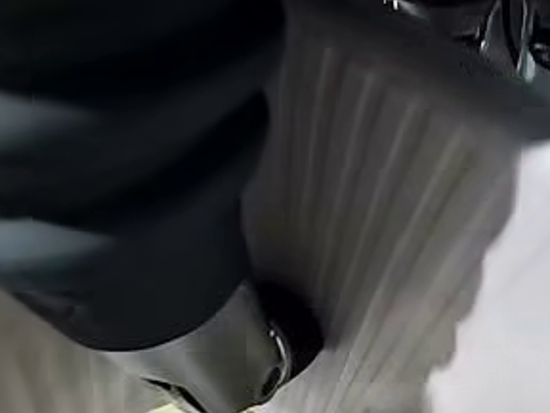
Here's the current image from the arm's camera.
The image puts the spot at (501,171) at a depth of 6.3 cm.
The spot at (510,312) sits 6.4 cm from the camera.
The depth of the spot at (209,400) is 8.9 cm.
